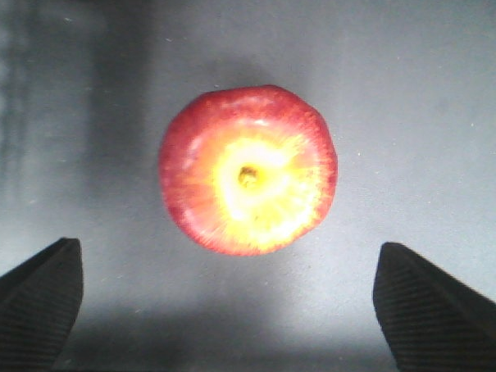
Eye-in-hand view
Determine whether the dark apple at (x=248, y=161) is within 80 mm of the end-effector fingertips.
Yes.
